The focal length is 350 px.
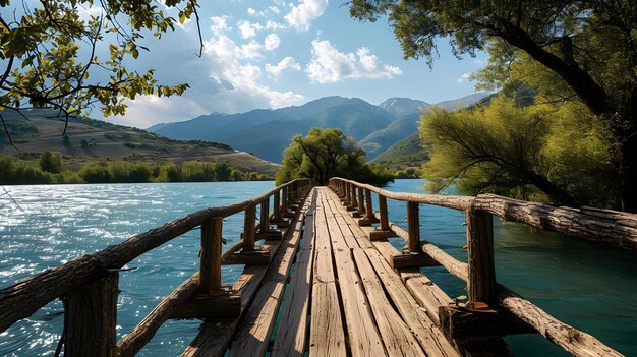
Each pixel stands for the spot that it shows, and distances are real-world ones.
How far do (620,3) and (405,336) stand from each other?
461 inches

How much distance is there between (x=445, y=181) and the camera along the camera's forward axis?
1681 cm

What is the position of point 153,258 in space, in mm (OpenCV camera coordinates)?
(-5638, 2741, 11844)

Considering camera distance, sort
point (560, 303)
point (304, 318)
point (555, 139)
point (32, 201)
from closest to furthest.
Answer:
point (304, 318) → point (560, 303) → point (555, 139) → point (32, 201)

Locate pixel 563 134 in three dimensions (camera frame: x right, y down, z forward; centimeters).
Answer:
(894, -160, 1269)

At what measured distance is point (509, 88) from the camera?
15.4m

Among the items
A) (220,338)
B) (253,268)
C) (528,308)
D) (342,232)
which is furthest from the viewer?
(342,232)

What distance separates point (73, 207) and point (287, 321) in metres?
33.9

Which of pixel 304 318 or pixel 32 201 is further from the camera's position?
pixel 32 201

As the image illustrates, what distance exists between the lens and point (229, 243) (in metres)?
13.8

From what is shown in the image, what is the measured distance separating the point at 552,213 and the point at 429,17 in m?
11.6

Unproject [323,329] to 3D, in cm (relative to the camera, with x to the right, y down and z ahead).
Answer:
(5, 148, 342)

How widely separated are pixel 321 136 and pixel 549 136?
3914 centimetres

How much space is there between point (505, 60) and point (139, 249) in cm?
1566

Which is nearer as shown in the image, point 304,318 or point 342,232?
point 304,318

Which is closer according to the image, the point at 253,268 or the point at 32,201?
the point at 253,268

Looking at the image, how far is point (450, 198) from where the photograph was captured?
142 inches

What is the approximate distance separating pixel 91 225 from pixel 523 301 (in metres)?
22.9

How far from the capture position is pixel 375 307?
387cm

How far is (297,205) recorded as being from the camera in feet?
50.2

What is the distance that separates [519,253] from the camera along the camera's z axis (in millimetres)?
11672

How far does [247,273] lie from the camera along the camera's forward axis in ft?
17.2

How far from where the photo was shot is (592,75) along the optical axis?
1130 centimetres
